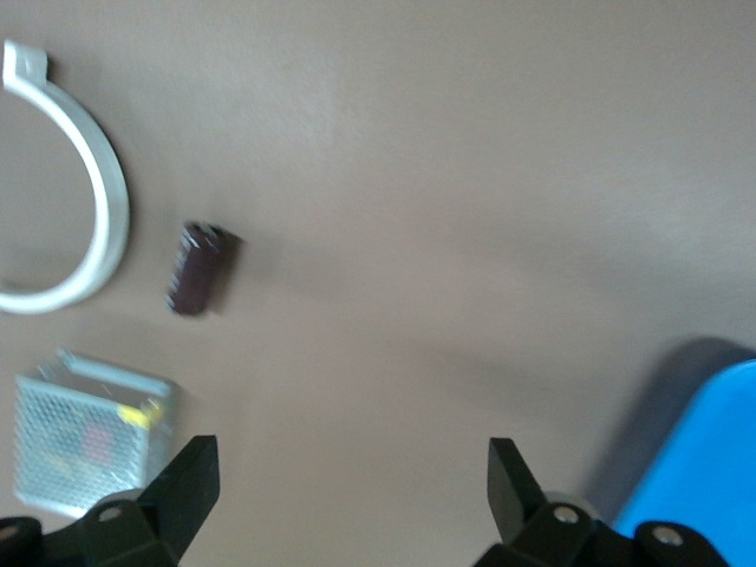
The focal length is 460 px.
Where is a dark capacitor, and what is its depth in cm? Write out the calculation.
Pixel: (195, 267)
Opposite edges: (186, 316), (207, 224)
Size in the image = √((207 - 186)² + (316 - 224)²) = 94 px
Actual size ≈ 6.5 cm
Distance from the camera = focal length × actual size / size in the image = 460 × 6.5 / 94 = 31.8 cm
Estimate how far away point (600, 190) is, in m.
0.29
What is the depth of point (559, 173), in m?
0.29
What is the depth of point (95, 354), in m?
0.36
